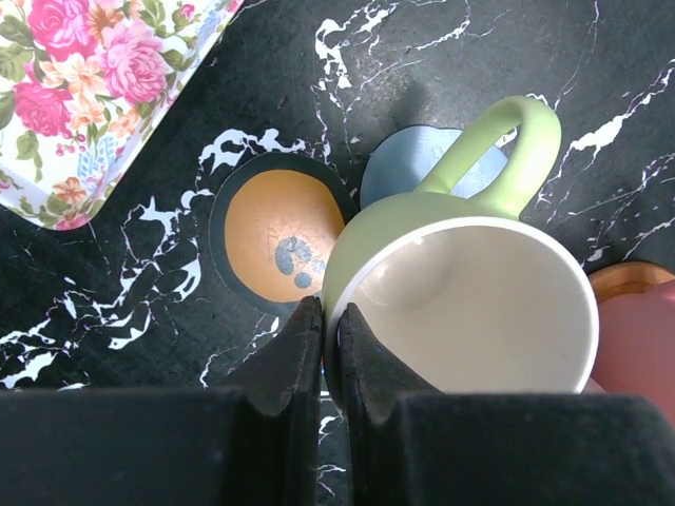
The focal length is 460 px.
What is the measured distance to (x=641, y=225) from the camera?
0.845ft

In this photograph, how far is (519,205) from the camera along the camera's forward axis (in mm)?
136

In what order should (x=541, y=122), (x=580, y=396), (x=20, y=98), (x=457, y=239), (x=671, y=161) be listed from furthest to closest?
(x=671, y=161), (x=20, y=98), (x=457, y=239), (x=541, y=122), (x=580, y=396)

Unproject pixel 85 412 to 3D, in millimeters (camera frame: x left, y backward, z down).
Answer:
(18, -33, 12)

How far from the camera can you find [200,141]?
0.227 m

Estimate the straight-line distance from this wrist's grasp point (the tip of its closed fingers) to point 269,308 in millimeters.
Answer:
119

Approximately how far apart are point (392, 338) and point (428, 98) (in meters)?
0.120

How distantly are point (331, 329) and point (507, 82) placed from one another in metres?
0.169

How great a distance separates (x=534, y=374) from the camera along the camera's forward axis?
153mm

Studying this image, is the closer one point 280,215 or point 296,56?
point 296,56

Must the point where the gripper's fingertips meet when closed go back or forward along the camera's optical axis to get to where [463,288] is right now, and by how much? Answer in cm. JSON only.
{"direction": "forward", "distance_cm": 4.0}

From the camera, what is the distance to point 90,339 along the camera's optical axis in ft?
0.862

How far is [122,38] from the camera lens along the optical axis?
0.674ft

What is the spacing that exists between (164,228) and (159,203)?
1.3 centimetres

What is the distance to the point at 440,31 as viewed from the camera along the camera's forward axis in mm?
215

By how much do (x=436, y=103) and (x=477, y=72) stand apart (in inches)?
0.96

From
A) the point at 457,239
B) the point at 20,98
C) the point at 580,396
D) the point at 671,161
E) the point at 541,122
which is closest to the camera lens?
the point at 580,396

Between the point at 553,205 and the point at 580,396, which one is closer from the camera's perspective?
the point at 580,396

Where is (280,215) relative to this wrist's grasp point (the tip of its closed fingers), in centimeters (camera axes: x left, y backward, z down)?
(2.8, -9.3, -3.9)

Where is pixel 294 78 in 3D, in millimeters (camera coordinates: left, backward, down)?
(21, -219, -84)

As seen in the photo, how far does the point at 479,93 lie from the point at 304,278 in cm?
13.3

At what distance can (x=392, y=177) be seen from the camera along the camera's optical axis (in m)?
0.238

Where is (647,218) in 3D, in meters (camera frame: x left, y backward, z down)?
(-0.175, -0.256, -0.019)

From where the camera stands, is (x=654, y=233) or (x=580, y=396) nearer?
(x=580, y=396)

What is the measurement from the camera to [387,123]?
9.02 inches

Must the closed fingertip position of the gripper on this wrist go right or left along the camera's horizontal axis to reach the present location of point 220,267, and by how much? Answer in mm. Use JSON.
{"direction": "left", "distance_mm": 62}

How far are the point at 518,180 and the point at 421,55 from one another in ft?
0.371
